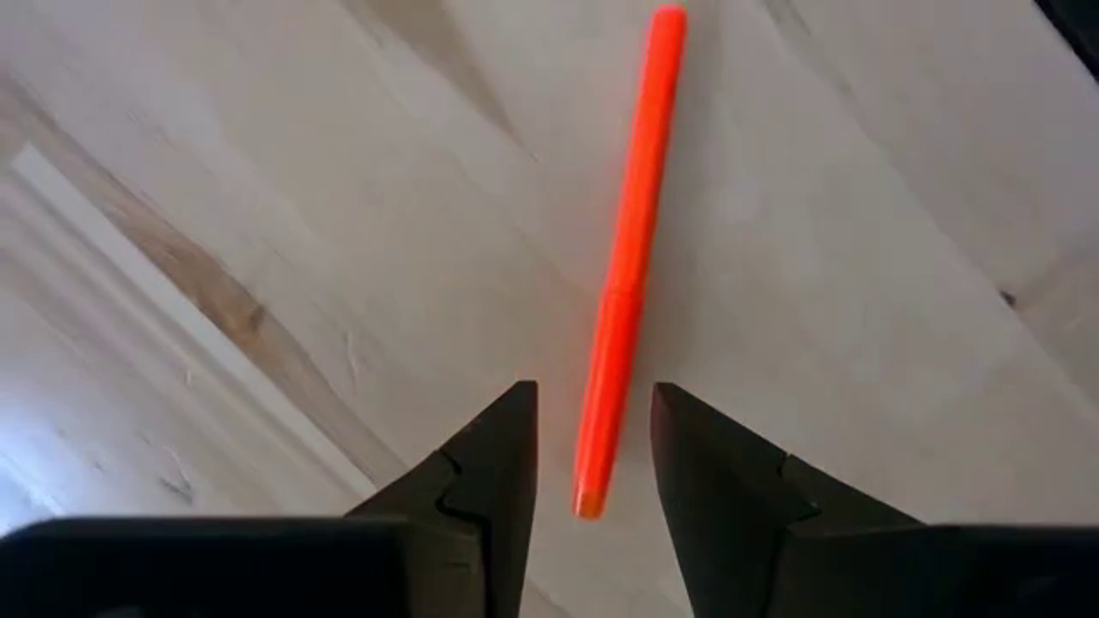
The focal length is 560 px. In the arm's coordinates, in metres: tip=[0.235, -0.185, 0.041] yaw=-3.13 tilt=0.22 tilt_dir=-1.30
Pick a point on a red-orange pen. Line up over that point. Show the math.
Red-orange pen: pixel (624, 292)
Spot straight below the gripper: (600, 362)
Error right in the picture ~ 0.006 m
Error up in the picture ~ 0.019 m
Picture right, in the arm's axes = (cos(yaw), sin(yaw)) = (cos(-3.13), sin(-3.13)) = (-1.000, -0.012)
Picture up, in the arm's axes = (-sin(yaw), cos(yaw)) = (0.012, -1.000)
Move = error right * picture right + error up * picture up = 0.006 * (-1.000, -0.012) + 0.019 * (0.012, -1.000) = (-0.006, -0.019) m
Target = tip + move = (0.235, -0.185) + (-0.006, -0.019) = (0.229, -0.204) m
Distance to move = sqrt((-0.006)**2 + (-0.019)**2) = 0.01992 m
Already lined up (within 0.02 m)? 0.01992 < 0.02, so yes
